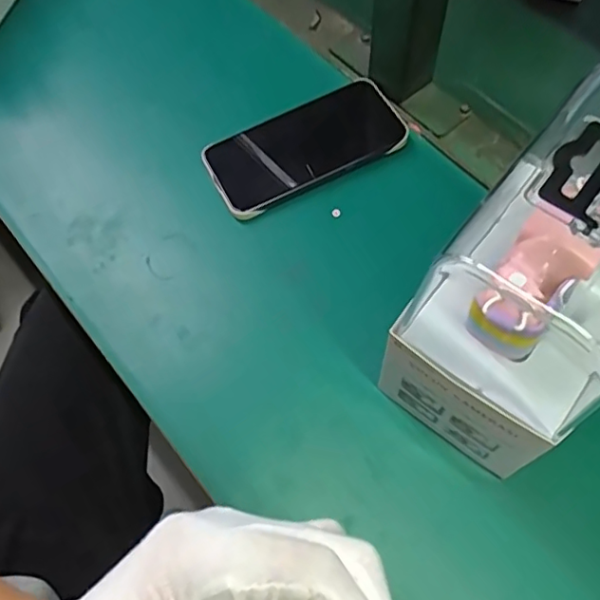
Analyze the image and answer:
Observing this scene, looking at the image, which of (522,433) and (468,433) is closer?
(522,433)

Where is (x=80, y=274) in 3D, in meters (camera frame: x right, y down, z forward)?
(-0.166, -0.019, 0.435)

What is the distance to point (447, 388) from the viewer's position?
0.30m

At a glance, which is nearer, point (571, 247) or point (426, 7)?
point (571, 247)

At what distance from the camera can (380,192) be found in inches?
18.36

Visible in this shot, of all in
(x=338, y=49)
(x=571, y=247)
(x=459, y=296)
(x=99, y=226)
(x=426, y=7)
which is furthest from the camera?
(x=338, y=49)

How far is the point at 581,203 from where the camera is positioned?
0.747ft

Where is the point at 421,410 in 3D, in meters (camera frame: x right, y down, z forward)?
(0.076, 0.069, 0.361)

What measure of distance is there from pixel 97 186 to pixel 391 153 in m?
0.24

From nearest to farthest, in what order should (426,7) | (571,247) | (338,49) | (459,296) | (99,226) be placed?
(571,247)
(459,296)
(426,7)
(99,226)
(338,49)

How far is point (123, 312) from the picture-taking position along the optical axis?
420 mm

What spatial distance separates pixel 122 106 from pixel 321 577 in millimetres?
465

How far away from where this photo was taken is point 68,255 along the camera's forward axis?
0.45 m

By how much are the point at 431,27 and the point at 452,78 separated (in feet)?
0.74

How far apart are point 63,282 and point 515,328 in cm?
32.3

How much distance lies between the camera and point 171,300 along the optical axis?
42.6 cm

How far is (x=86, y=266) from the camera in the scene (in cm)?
43.9

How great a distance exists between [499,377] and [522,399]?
1.5 cm

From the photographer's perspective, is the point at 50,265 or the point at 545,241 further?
the point at 50,265

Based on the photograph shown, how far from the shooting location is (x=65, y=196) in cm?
46.6

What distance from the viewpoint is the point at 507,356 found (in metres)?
0.29

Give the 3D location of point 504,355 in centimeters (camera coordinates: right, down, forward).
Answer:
(10.5, 2.8, 29.5)

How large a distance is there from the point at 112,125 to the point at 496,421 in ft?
1.30
